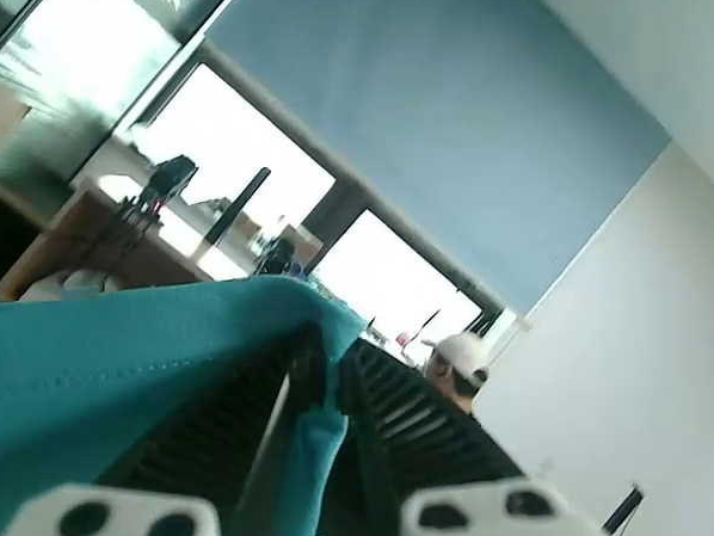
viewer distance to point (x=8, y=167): 1.86 metres
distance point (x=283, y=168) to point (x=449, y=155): 0.90 metres
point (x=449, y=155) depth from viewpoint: 2.81 metres
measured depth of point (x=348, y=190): 3.11 metres
